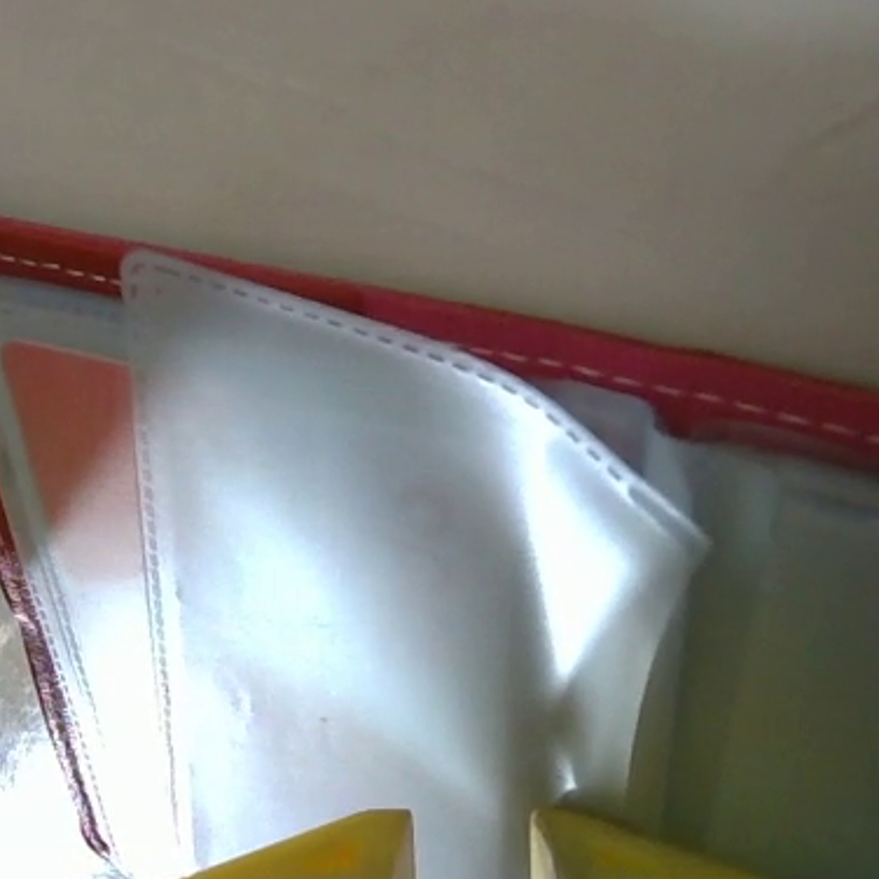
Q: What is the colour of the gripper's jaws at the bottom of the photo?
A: The gripper's jaws are yellow.
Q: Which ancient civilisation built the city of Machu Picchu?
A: Machu Picchu was built by the Inca civilisation.
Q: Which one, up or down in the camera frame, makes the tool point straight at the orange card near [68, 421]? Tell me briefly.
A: Direction: up.
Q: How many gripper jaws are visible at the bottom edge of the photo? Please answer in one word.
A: Two
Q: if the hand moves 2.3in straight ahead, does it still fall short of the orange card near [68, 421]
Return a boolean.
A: false
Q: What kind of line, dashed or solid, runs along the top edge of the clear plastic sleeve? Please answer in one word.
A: Dashed
